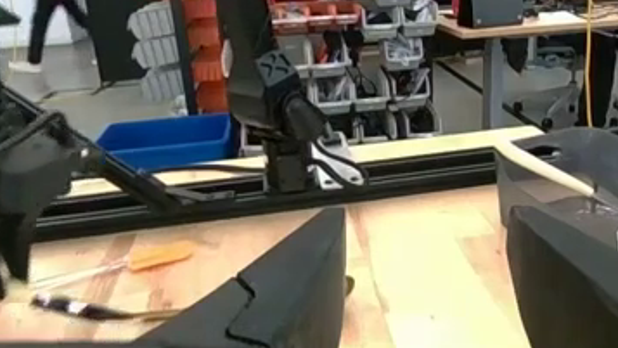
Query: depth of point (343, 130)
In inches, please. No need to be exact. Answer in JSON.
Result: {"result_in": 94}
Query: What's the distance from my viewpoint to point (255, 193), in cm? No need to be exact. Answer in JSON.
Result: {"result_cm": 68}
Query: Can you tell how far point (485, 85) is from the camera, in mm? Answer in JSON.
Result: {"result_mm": 2549}
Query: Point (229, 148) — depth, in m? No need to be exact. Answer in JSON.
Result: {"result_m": 2.34}
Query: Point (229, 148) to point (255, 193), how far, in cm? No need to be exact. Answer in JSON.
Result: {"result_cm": 169}
